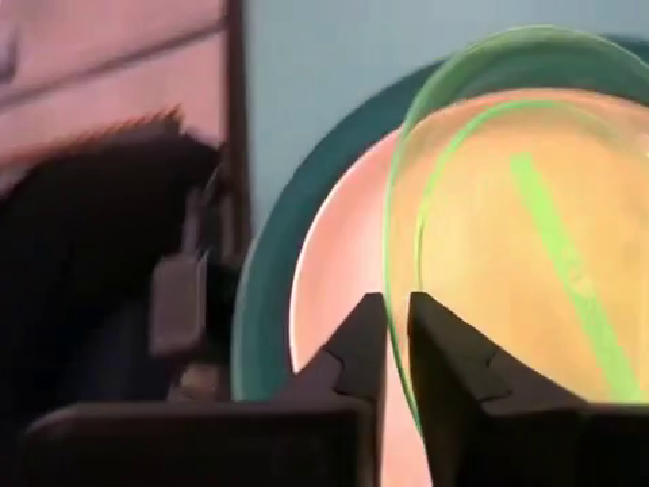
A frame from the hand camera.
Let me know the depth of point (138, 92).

31.4 centimeters

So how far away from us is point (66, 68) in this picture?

35.1 centimeters

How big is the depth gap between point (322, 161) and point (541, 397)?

14.1 centimeters

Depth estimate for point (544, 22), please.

22.5 centimeters

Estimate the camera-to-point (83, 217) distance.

29.1 centimeters

